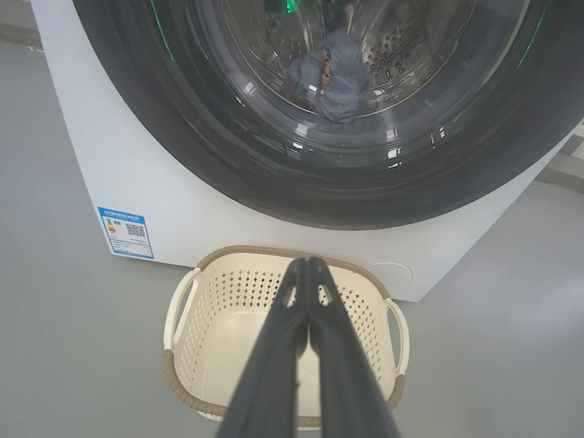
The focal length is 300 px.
measured distance point (112, 287) to the clothes at (331, 79) ... 466 millimeters
the clothes at (331, 79) z-depth ... 359 millimeters
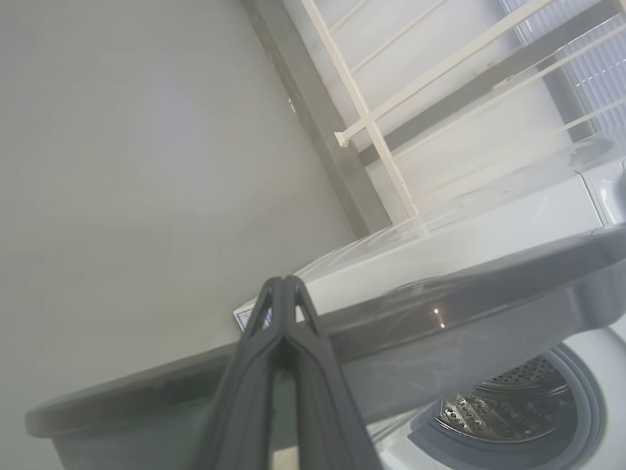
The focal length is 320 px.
measured distance the white railing at (398, 98) to point (572, 186) ... 760 millimeters
the white railing at (398, 98) z-depth ... 1015 millimeters
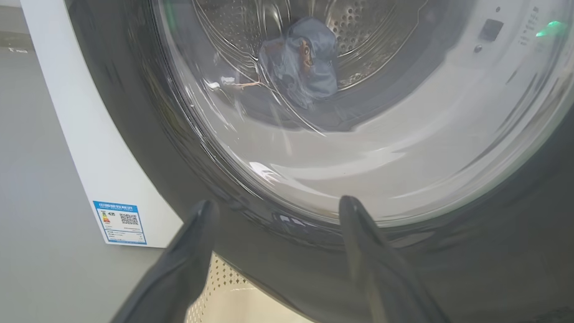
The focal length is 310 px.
measured distance point (34, 154) to point (112, 206) ... 370 millimeters
point (34, 154) z-depth ... 656 millimeters
